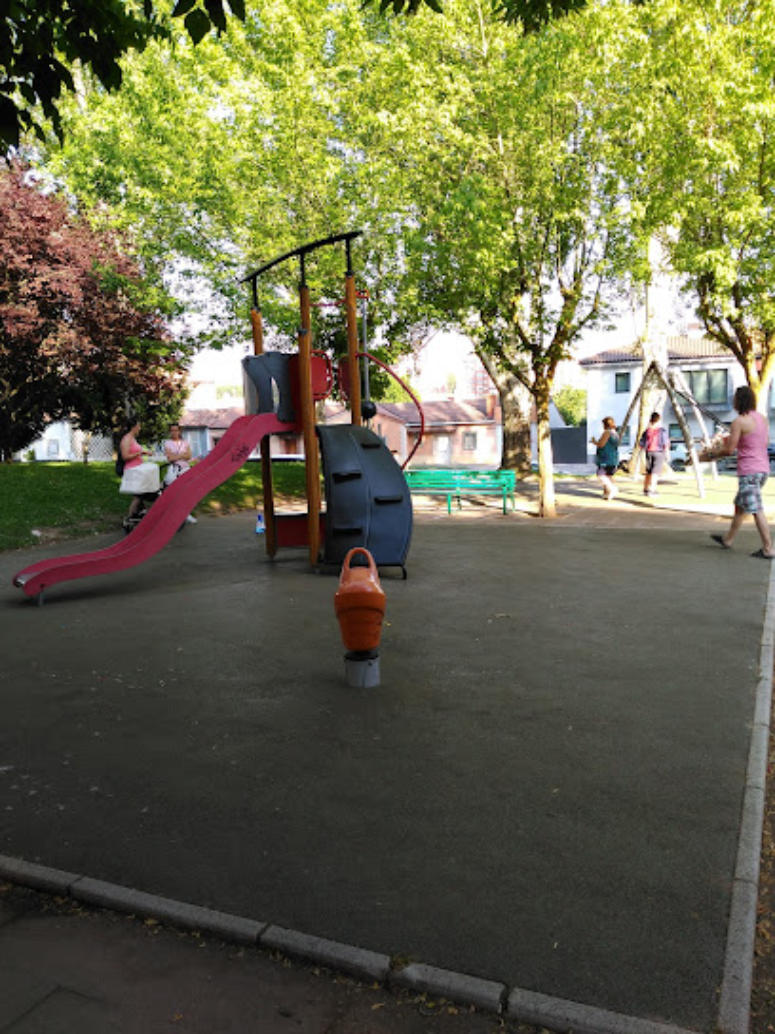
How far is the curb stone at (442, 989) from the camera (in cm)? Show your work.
Endpoints: (392, 972), (503, 1001)
Physical size ≈ 36.6 cm
Apparent size = √((503 - 392)² + (1001 - 972)²) = 115 px
Focal length ≈ 810 px
Distance from the camera = focal length × physical size / apparent size = 810 × 36.6 / 115 = 257.8 cm
